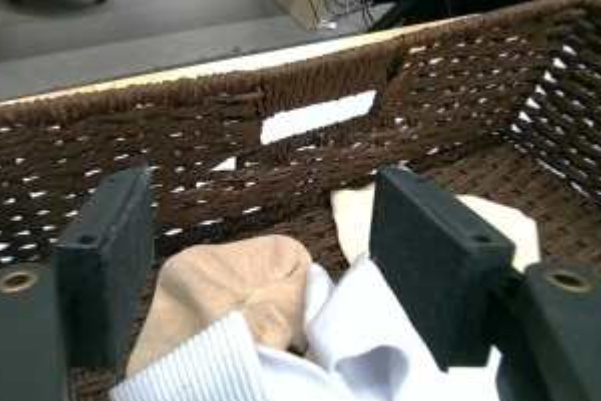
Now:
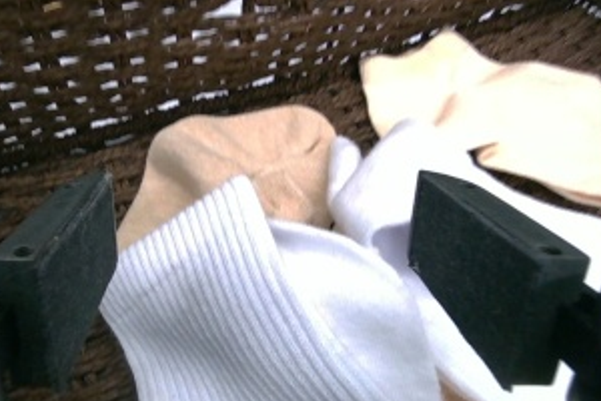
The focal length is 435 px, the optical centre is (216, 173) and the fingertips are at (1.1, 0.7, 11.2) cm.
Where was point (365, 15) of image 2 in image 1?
[333, 161]
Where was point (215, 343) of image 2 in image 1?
out of view
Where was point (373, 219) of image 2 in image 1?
[336, 352]
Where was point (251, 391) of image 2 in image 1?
out of view
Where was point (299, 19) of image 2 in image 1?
[280, 169]
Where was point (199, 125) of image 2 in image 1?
[200, 253]
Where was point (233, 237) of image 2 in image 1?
[230, 362]
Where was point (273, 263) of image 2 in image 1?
[261, 386]
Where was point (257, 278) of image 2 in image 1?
[249, 399]
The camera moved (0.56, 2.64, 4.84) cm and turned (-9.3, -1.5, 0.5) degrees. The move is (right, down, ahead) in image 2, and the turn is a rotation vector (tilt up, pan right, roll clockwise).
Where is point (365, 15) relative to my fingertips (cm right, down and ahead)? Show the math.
Match in image 1: (333, 161)
Lens distortion: small
With the camera's turn undone = (333, 161) rotated by (9.3, 1.5, -0.5) degrees = (347, 88)
Parallax in y = 88 − 15 = 73 px
Pixels from centre = 88 − 173 = -85 px
Depth = (focal length × move down − pixels from centre × move ahead) ÷ parallax = (435 × 2.64 − (-85) × 4.84) ÷ 73 = (1148.4 − (-411.4)) ÷ 73 = 1559.8 ÷ 73 = 21.4 cm
Right of the camera = (x − centre x) × depth ÷ focal length = (365 − 216) × 21.4 ÷ 435 = 7.3 cm
Down from the camera = (y − centre y) × depth ÷ focal length = (15 − 173) × 21.4 ÷ 435 = -7.8 cm
From the fingertips = (right, down, depth) − fingertips = (7.3, -7.8, 21.4) − (1.1, 0.7, 11.2) = (6.2, -8.5, 10.2) cm
Would closing now pinch that exact spot? no
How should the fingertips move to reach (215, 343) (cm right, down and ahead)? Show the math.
Match in image 1: out of view, so can't triangulate
Depth ≈ 12.5 cm
Right of the camera = (x − centre x) × depth ÷ focal length = (215 − 216) × 12.5 ÷ 435 = 0.0 cm
Down from the camera = (y − centre y) × depth ÷ focal length = (343 − 173) × 12.5 ÷ 435 = 4.9 cm
From the fingertips = (right, down, depth) − fingertips = (0.0, 4.9, 12.5) − (1.1, 0.7, 11.2) = (-1.1, 4.2, 1.3) cm
Would closing now pinch that exact spot? no
